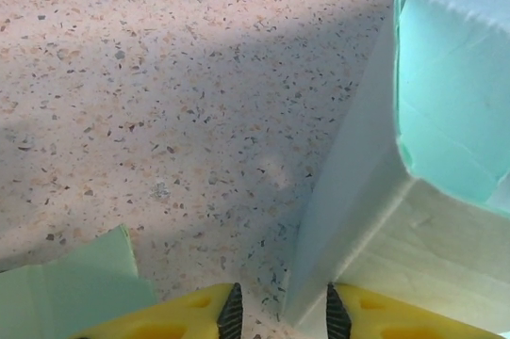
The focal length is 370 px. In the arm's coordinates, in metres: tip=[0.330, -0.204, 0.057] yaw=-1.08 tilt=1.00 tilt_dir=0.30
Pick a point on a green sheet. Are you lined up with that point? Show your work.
Green sheet: at (55, 282)
Where the gripper would land if it went straight down: (249, 322)
Offset right in the picture ≈ -0.066 m
Offset up in the picture ≈ 0.008 m
Picture right, in the arm's axes = (cos(yaw), sin(yaw)) = (cos(-1.08), sin(-1.08)) = (0.471, -0.882)
Picture up, in the arm's axes = (-sin(yaw), cos(yaw)) = (0.882, 0.471)
Move = offset right × picture right + offset up × picture up = -0.066 × (0.471, -0.882) + 0.008 × (0.882, 0.471) = (-0.024, 0.062) m
Target = tip + move = (0.330, -0.204) + (-0.024, 0.062) = (0.306, -0.142) m
Distance to move = √((-0.024)² + 0.062²) = 0.066 m
Lined up (within 0.02 m)? 0.066 ≥ 0.02, so no
